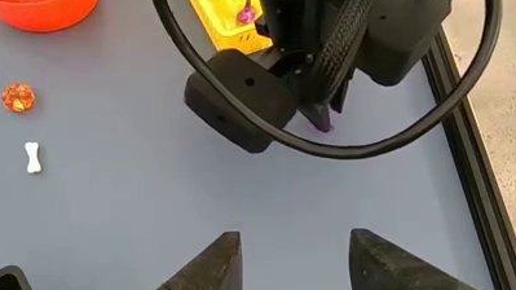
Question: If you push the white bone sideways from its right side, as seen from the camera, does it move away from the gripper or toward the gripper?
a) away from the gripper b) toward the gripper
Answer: a

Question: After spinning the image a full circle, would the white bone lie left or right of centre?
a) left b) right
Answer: a

